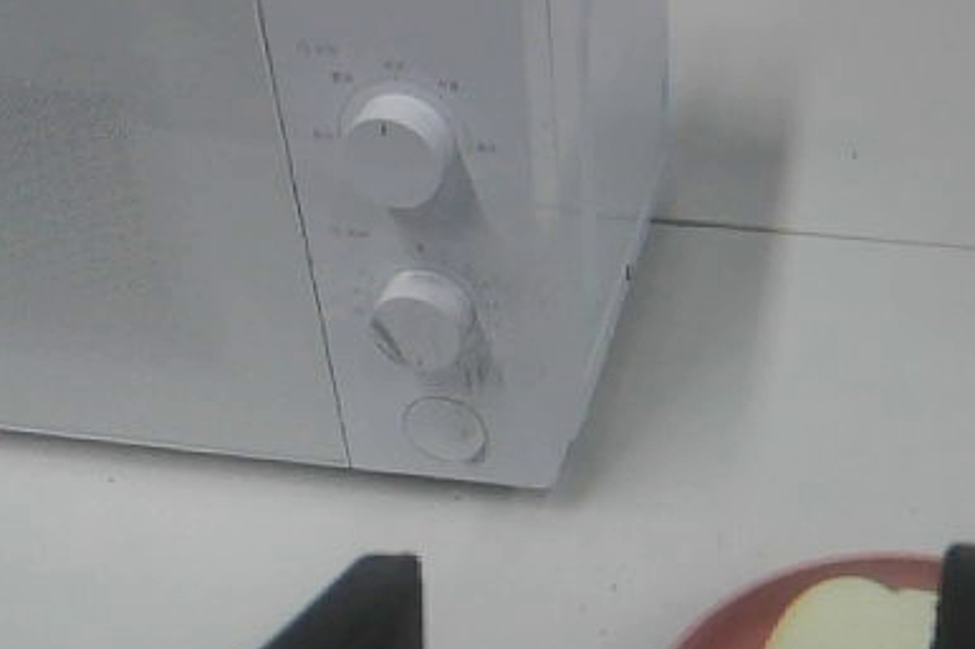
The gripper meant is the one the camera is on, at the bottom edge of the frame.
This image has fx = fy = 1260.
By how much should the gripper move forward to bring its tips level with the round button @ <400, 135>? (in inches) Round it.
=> 13 inches
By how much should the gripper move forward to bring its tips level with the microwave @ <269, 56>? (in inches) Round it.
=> 14 inches
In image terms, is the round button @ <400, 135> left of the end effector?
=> Yes
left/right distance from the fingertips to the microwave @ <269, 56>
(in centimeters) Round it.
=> 13 centimeters to the left
